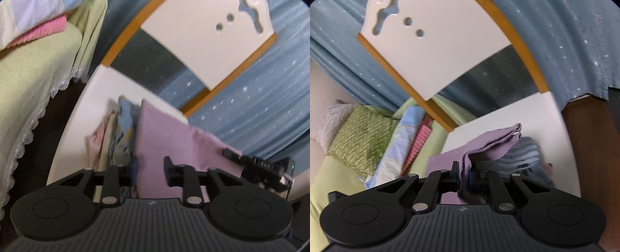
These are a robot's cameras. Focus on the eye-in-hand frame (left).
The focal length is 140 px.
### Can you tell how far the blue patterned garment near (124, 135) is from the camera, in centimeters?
About 21 cm.

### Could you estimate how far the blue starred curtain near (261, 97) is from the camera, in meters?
About 0.77 m.

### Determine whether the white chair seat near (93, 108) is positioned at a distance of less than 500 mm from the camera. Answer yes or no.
Yes.

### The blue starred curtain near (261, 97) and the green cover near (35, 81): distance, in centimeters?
About 115 cm.

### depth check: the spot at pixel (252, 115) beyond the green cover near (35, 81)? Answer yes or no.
Yes.

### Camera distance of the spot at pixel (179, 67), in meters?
About 0.65 m.

